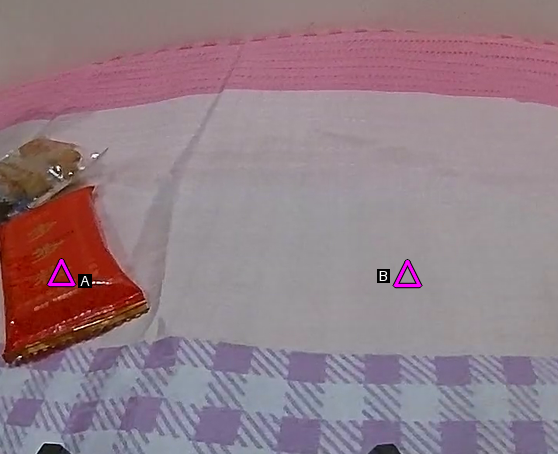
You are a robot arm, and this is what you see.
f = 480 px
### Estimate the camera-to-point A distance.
About 181 millimetres

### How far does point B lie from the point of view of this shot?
About 191 millimetres

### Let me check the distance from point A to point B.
About 141 millimetres

